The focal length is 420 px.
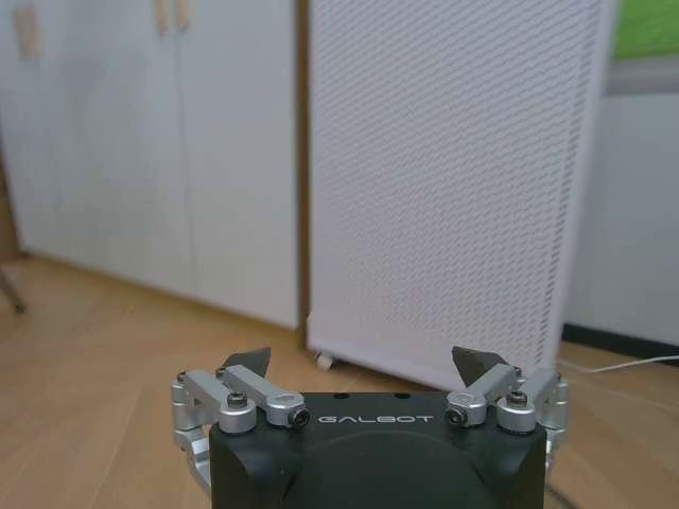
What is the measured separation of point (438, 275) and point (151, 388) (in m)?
0.71

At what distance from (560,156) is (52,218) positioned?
1818 mm

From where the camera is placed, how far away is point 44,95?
4.911ft

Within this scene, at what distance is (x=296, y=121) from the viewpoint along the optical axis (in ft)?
3.21

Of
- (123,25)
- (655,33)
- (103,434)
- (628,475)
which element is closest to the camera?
(628,475)

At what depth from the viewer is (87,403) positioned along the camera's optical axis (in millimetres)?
909

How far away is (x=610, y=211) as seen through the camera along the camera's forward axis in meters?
1.10

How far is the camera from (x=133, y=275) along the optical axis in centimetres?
146.2

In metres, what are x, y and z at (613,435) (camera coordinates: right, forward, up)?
(0.555, 0.842, -0.357)

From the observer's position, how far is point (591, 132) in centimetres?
66.3

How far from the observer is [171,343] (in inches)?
46.84

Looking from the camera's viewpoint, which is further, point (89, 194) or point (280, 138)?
point (89, 194)

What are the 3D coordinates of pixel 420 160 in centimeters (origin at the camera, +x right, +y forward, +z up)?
(15.4, 80.5, 19.1)

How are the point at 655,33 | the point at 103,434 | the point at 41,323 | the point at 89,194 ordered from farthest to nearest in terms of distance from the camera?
the point at 89,194 → the point at 41,323 → the point at 655,33 → the point at 103,434

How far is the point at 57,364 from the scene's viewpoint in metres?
1.07

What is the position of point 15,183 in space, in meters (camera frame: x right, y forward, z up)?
(-1.389, 1.774, 0.323)

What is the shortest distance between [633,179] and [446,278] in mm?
635

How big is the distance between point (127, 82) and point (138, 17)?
18.3cm

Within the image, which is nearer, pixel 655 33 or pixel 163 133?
pixel 655 33

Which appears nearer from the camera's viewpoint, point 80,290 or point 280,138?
point 280,138

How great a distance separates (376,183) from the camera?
866 mm

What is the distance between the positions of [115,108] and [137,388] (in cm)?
87.6

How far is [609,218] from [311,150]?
32.00 inches
